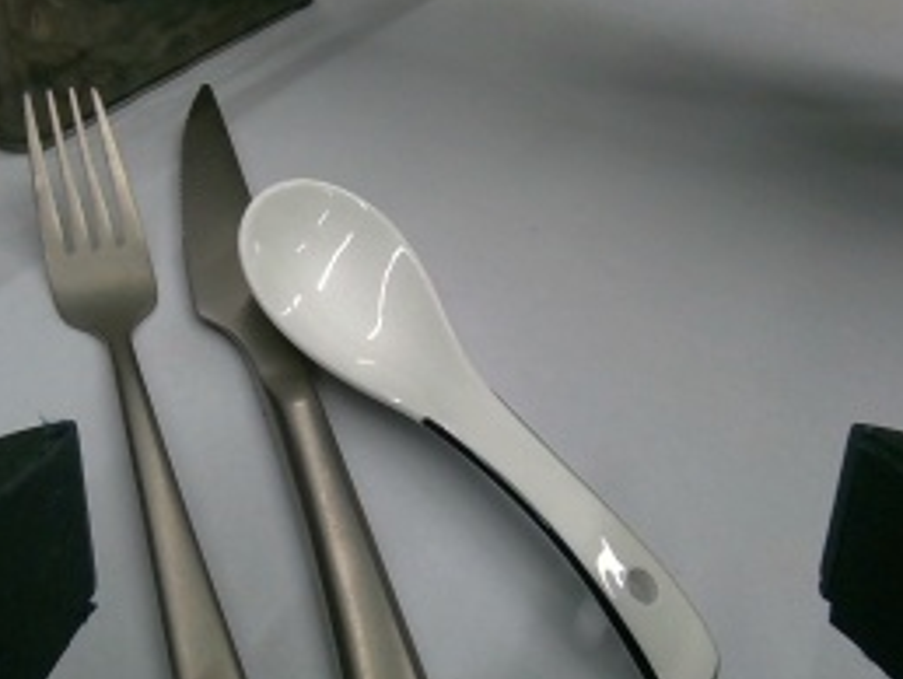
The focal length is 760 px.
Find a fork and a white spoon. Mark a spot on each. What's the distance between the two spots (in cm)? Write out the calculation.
Fork: at (96, 257), depth ~ 18.2 cm
White spoon: at (344, 292), depth ~ 16.9 cm
Gap in the image plane ~ 6.1 cm
Depth gap = 18.2 - 16.9 = 1.3 cm
Total distance = sqrt(gap in the image plane**2 + depth gap**2) = sqrt(6.1**2 + 1.3**2) = 6.2 cm
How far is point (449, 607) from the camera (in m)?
0.140
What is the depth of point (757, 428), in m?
0.180
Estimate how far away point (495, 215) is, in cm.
22.1
